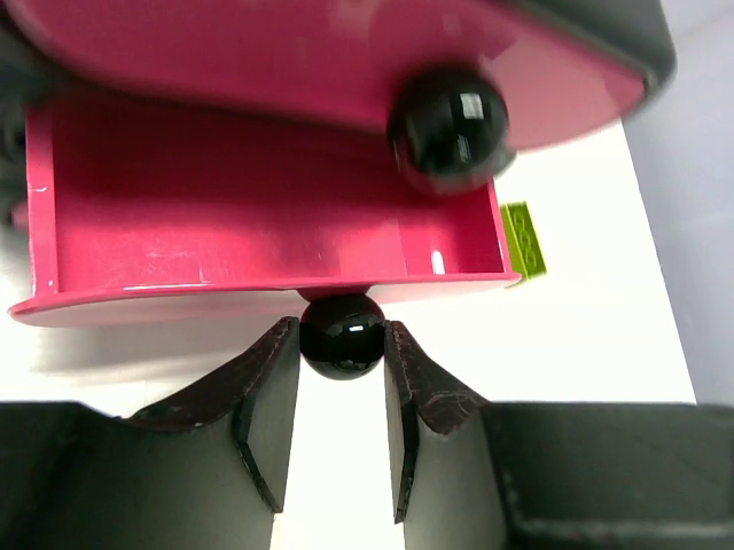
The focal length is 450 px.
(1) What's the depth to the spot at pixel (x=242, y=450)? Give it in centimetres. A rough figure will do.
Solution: Maybe 8 cm.
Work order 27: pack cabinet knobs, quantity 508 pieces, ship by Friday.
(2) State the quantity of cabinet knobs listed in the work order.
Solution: The work order lists 508 pieces.
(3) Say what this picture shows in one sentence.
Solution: A gripper's two dark jaws are closed around the round black knob of an open, empty pink drawer on a white surface.
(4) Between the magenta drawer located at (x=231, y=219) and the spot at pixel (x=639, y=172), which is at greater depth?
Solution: The spot at pixel (x=639, y=172).
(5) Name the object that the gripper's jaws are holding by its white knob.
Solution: A pink drawer, but its knob is black.
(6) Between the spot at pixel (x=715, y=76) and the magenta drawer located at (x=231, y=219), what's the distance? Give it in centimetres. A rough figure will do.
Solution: Best guess: 70 cm.
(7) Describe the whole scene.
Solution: Two dark gripper jaws hold the black knob of an open pink drawer, which looks empty. Above it is another pink front with a black knob, set in a dark frame. A small lime-green object lies to the right on the white surface, with a pale grey area beyond it.
